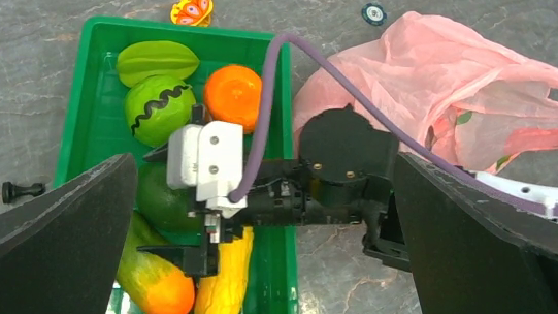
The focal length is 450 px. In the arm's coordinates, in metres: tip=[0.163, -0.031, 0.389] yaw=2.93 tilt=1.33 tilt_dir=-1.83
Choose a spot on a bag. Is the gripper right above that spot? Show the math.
Bag: pixel (458, 89)
Where the gripper would land: (213, 249)
Offset right in the image ≈ 0.264 m
Offset up in the image ≈ 0.181 m
Image right, in the arm's axes = (cos(yaw), sin(yaw)) = (cos(2.93), sin(2.93)) = (-0.978, 0.210)
Image up, in the arm's axes = (-sin(yaw), cos(yaw)) = (-0.210, -0.978)
Move = offset right * image right + offset up * image up = 0.264 * (-0.978, 0.210) + 0.181 * (-0.210, -0.978) = (-0.296, -0.122) m
New position = tip + move = (0.163, -0.031) + (-0.296, -0.122) = (-0.133, -0.153) m
Length of the move = sqrt((-0.296)^2 + (-0.122)^2) = 0.320 m
Lined up (within 0.02 m)? 0.320 >= 0.02, so no
